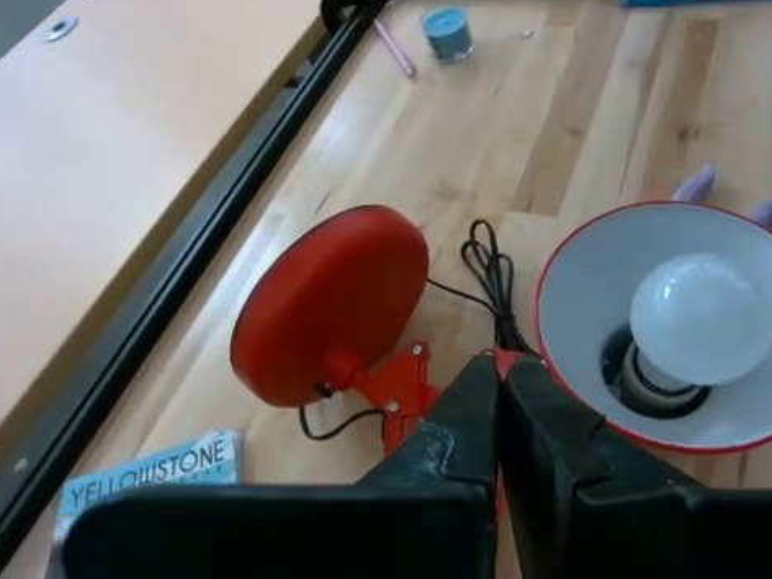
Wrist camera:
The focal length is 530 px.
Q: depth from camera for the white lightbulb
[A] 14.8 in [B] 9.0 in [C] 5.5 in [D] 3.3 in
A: [B]
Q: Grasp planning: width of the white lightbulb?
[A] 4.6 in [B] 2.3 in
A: [B]
